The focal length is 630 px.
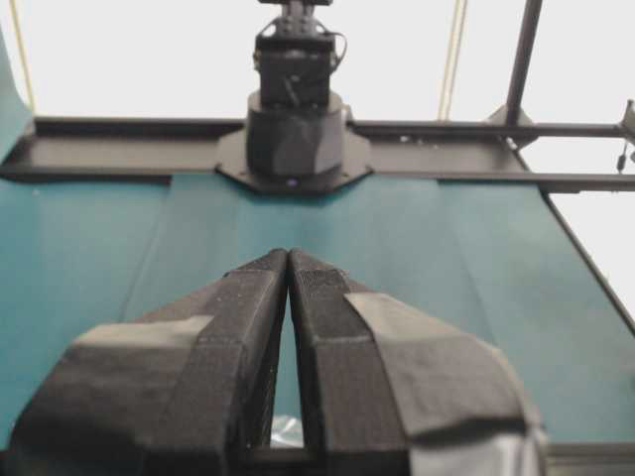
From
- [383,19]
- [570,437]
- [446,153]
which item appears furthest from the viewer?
[383,19]

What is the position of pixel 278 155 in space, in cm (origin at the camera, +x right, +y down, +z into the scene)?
(-3.3, -9.5, 76.0)

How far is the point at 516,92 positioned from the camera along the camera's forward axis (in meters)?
0.933

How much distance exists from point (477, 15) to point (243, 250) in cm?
70.8

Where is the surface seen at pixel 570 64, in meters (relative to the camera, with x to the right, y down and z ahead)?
(0.474, -0.304, 1.129)

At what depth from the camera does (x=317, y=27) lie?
717 mm

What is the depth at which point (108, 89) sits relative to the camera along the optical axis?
123.1 cm

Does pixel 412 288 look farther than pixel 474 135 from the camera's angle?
No

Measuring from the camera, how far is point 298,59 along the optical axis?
702 millimetres

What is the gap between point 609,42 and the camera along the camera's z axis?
1.097 m

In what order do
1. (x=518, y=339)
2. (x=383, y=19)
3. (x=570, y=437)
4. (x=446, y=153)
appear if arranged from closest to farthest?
(x=570, y=437) → (x=518, y=339) → (x=446, y=153) → (x=383, y=19)

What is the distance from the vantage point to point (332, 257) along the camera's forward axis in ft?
2.152

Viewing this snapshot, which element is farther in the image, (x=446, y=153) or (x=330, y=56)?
(x=446, y=153)

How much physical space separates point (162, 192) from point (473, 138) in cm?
45.3

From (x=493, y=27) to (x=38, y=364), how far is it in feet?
3.110

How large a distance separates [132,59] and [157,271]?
2.278 ft

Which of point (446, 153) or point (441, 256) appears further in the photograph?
point (446, 153)

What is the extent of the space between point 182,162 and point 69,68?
0.526 m

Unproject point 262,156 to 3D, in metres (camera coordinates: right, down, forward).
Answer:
(-0.053, -0.095, 0.771)

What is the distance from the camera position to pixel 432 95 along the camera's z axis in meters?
1.198

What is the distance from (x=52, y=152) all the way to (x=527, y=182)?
0.629 metres

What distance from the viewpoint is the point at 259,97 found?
0.762 meters

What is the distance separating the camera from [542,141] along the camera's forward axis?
3.003ft
